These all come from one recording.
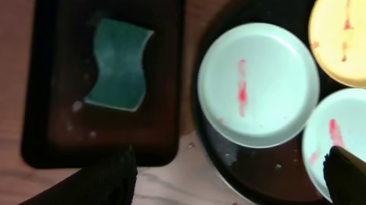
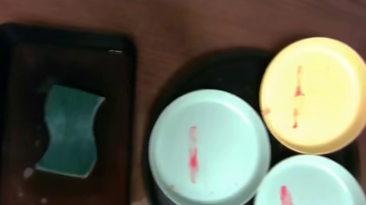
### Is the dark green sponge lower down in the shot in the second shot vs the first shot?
Yes

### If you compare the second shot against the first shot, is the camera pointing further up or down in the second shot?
Up

